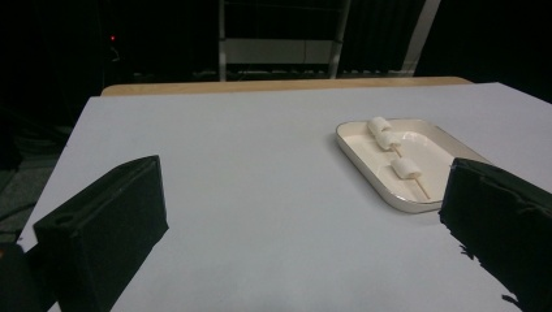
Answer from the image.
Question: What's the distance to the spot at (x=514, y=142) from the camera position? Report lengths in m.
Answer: Somewhere near 0.399 meters.

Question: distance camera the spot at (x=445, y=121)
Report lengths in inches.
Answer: The camera is 17.1 inches from the spot at (x=445, y=121).

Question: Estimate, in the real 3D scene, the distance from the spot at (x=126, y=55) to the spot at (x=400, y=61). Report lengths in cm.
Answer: It comes to 209.9 centimeters.

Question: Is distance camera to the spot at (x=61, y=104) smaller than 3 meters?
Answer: yes

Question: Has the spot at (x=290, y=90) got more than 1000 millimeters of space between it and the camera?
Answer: no

